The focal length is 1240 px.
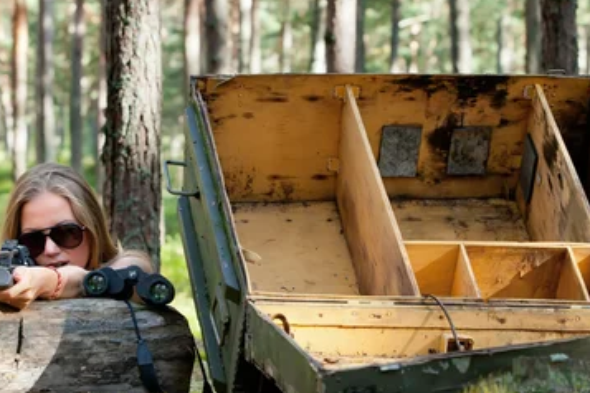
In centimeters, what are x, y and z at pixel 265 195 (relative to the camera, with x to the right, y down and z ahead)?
(-20, -1, 839)

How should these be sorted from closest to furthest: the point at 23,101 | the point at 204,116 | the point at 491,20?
the point at 204,116, the point at 23,101, the point at 491,20

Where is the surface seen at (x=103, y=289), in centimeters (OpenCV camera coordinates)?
(-105, 51, 681)

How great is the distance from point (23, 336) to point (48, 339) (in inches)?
5.1

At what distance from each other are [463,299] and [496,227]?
103 inches

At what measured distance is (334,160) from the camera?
8293 millimetres

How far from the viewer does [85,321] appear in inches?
260

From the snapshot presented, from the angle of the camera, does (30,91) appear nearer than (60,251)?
No

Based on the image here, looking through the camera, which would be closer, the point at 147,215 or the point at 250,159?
the point at 250,159

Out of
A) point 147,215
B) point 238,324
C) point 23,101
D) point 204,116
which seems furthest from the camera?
point 23,101

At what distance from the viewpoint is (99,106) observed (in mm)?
28474

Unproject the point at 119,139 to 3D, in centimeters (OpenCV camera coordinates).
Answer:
(-136, -44, 967)

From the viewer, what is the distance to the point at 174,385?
269 inches

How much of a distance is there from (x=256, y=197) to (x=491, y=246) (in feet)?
7.00

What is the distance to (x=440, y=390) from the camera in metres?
4.85

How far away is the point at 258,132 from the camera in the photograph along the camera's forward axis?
808cm

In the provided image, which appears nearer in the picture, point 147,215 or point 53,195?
point 53,195

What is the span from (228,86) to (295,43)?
4678 cm

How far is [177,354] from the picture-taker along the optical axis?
682cm

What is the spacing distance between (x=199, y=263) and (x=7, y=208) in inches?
45.9

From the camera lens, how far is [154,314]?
269 inches

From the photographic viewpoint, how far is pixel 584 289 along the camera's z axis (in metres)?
6.30

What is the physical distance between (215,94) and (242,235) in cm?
98
